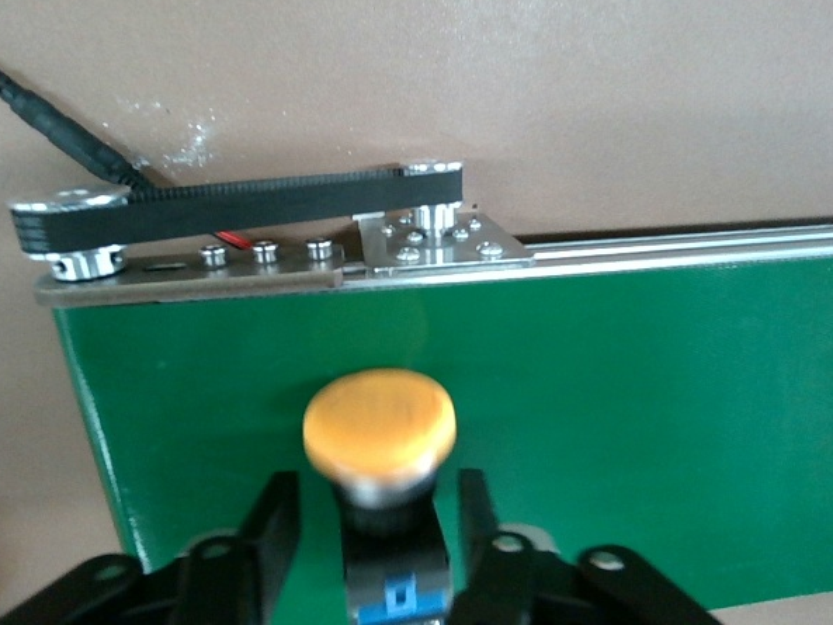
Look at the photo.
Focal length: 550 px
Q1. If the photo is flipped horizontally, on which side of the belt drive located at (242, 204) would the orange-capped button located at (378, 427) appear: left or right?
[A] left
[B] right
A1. A

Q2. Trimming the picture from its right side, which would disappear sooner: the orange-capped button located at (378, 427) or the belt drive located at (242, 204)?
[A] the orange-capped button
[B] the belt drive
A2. A

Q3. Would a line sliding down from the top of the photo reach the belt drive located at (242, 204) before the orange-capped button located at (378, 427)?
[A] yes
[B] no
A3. A

